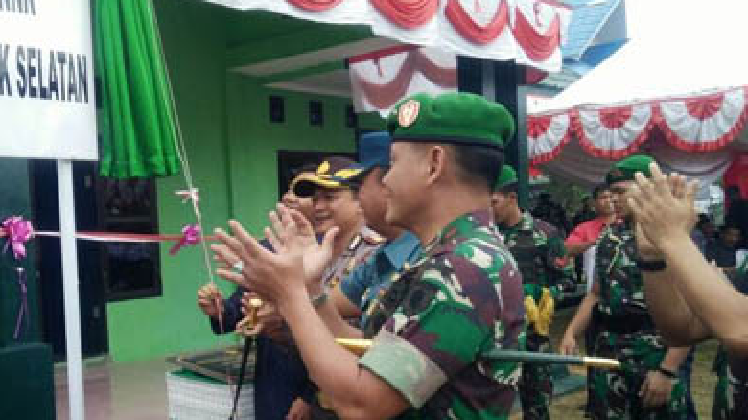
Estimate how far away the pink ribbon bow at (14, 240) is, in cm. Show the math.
Opposite edges: (17, 215), (17, 260)
Physical size ≈ 21.4 cm
Size in pixels = 260 − 215 = 45 px
Focal length ≈ 750 px
Distance from the camera = focal length × physical size ÷ size in pixels = 750 × 21.4 ÷ 45 = 356.7 cm
